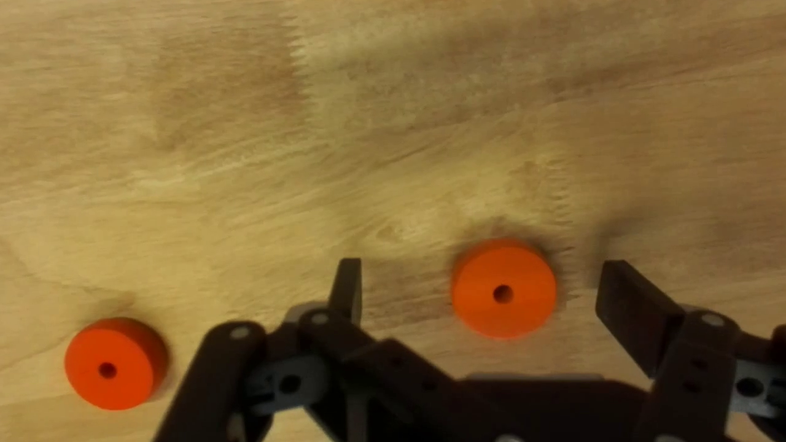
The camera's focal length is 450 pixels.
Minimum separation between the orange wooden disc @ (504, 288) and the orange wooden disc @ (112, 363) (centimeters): 11.7
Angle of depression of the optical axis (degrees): 77
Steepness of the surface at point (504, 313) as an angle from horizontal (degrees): 4
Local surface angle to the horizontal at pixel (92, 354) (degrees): 1
